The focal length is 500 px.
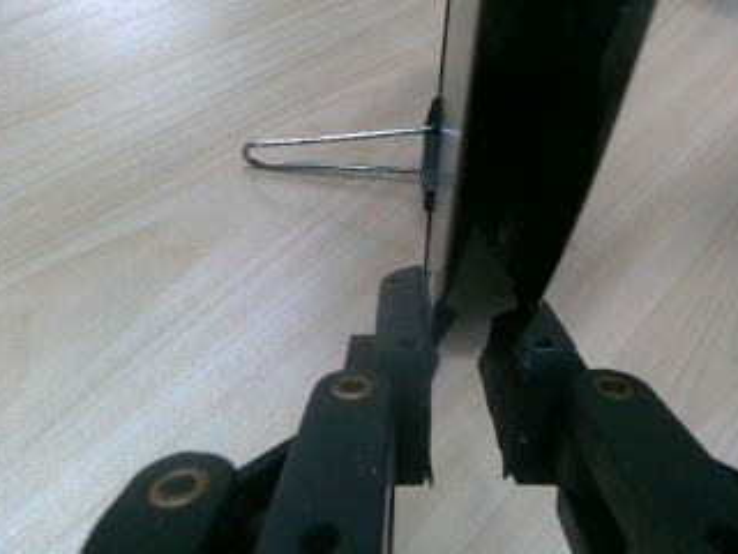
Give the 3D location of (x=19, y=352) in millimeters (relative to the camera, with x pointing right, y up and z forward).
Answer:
(-105, -23, 157)

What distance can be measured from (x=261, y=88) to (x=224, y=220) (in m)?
0.065

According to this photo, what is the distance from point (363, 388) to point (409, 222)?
0.131m

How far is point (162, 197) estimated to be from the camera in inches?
7.31

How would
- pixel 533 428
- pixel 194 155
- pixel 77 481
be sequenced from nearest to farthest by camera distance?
pixel 533 428, pixel 77 481, pixel 194 155

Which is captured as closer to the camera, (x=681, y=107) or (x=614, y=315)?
(x=614, y=315)

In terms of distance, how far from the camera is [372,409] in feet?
0.222

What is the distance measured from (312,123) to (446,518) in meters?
0.157

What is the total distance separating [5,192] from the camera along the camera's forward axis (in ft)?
0.582

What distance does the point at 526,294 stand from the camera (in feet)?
0.239

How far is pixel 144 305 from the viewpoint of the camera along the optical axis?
169mm

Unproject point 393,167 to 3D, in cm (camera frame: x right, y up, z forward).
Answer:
(1.0, 4.5, 20.6)

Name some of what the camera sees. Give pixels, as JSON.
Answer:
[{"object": "wire clip", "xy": [335, 153]}]

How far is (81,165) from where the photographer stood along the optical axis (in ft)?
0.610

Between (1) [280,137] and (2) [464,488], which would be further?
(1) [280,137]

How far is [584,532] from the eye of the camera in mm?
66

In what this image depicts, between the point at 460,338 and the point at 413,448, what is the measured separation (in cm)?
1.9

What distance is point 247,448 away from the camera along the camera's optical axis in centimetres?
15.5
